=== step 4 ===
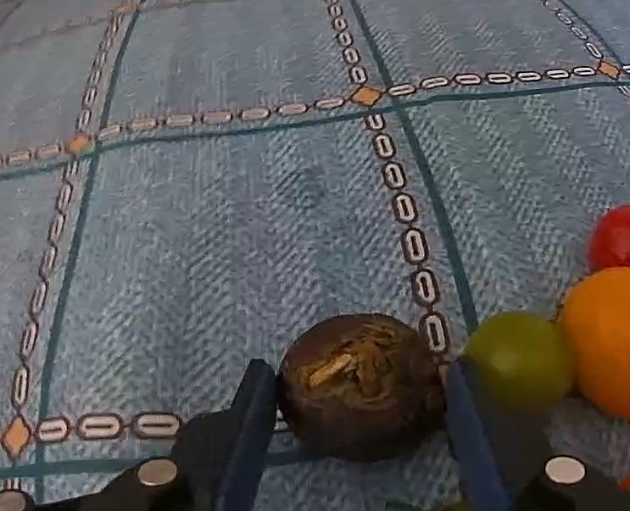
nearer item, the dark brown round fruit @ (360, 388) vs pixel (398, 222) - the dark brown round fruit @ (360, 388)
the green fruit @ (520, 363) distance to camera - 11.3 cm
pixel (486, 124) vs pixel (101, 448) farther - pixel (486, 124)
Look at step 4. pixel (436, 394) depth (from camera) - 11.9 cm
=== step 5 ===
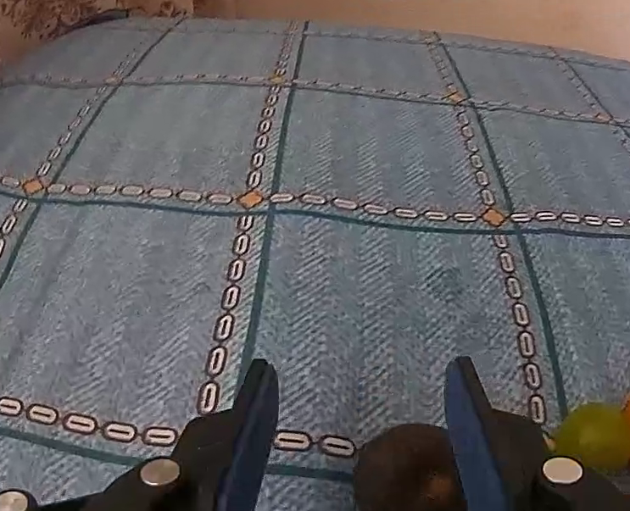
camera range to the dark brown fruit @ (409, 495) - 13.8 cm
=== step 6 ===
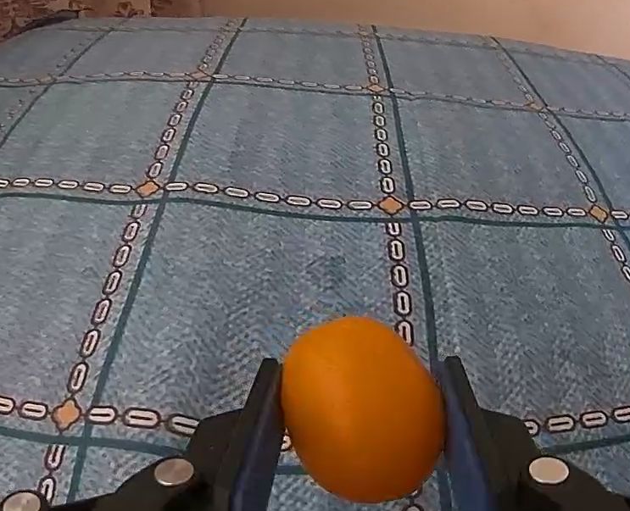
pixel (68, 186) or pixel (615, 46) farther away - pixel (615, 46)
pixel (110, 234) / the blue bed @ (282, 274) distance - 8.7 cm
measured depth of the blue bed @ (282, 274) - 23.0 cm
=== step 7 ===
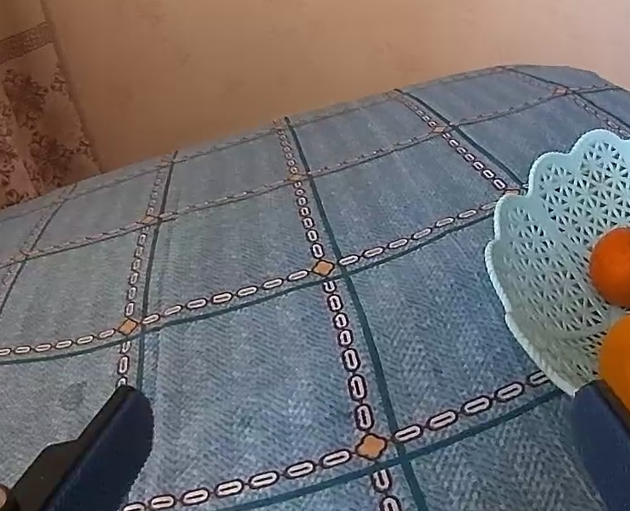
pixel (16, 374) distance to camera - 28.5 cm
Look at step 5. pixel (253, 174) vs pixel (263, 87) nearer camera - pixel (253, 174)
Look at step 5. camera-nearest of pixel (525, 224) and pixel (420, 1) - pixel (525, 224)
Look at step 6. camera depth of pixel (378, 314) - 21.8 cm
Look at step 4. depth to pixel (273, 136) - 20.1 cm
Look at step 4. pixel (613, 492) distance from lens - 6.6 cm
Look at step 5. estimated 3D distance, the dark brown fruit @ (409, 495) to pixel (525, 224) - 17.1 cm
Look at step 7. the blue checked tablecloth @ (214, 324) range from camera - 29.5 cm
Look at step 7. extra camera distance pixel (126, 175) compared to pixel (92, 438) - 43.9 cm
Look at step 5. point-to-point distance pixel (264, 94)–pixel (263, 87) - 1.0 cm
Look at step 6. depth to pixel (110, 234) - 23.8 cm
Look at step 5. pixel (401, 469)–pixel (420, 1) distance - 107.9 cm
